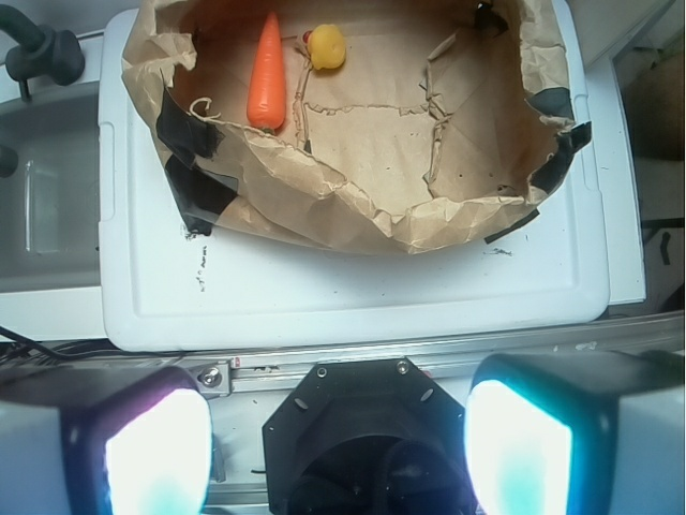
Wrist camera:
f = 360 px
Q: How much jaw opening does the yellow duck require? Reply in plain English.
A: Somewhere near 3.1 cm.
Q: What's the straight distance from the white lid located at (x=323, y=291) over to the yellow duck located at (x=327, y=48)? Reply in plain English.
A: They're about 18.9 cm apart.
